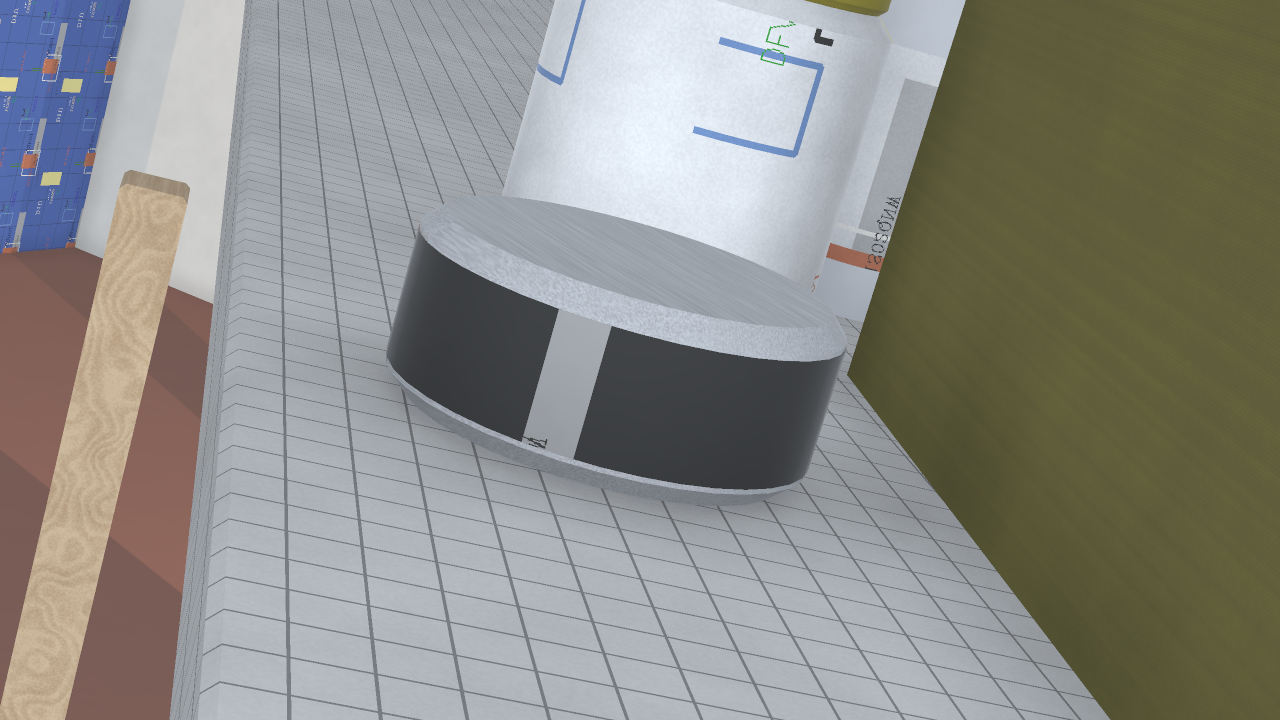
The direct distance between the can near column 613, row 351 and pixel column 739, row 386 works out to 2.4 centimeters.
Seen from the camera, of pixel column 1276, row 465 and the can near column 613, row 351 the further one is the can near column 613, row 351.
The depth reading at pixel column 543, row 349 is 37.7 centimeters.
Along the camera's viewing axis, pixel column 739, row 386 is 38.2 centimeters out.
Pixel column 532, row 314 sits 37.7 centimeters from the camera.
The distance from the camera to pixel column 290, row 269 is 47.7 centimeters.
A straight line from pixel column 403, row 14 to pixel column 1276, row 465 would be 77.2 centimeters long.
